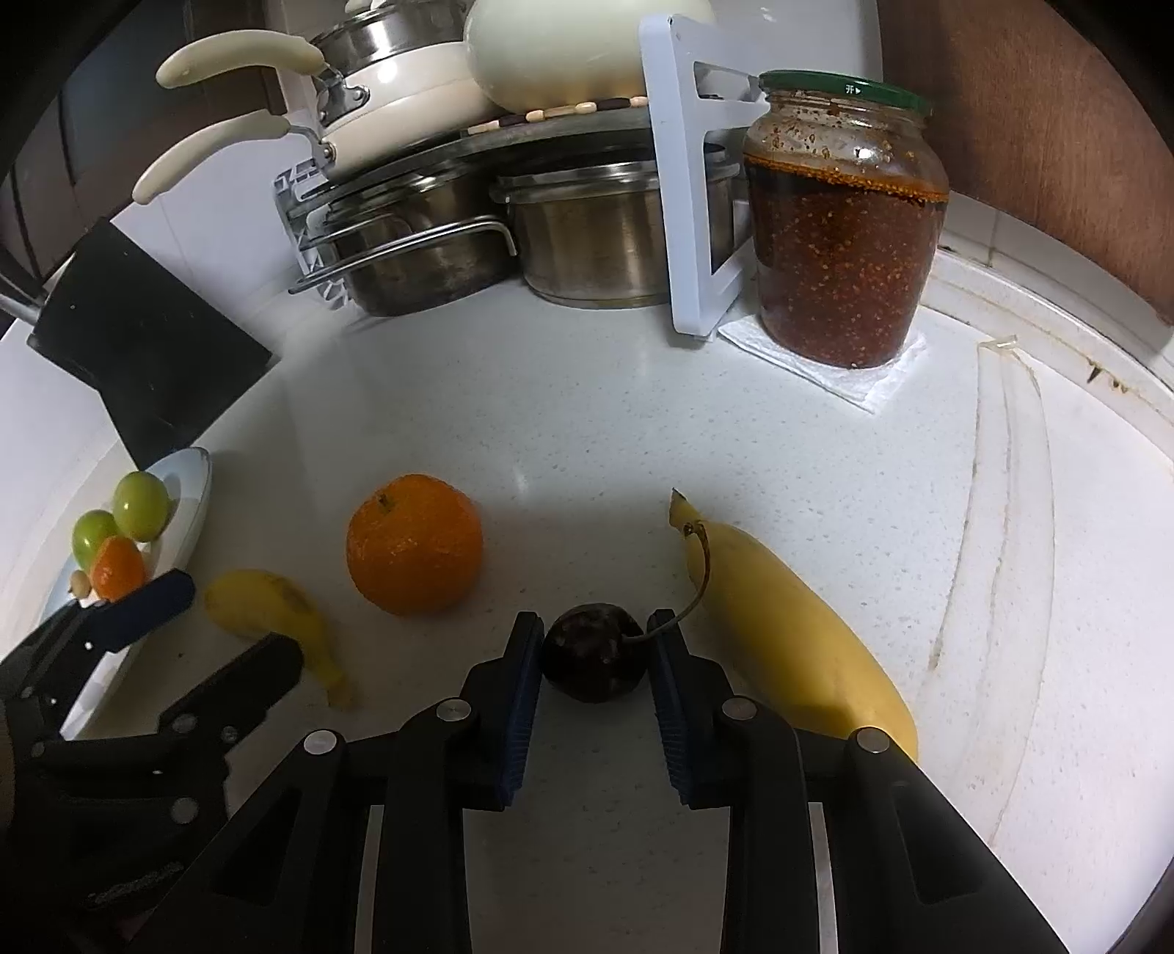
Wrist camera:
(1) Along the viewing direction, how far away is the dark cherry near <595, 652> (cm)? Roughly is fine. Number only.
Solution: 11
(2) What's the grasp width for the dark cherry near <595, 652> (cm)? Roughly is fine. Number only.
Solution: 3
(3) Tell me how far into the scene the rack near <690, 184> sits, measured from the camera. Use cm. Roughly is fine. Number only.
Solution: 14
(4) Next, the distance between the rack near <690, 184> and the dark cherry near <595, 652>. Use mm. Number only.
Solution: 172
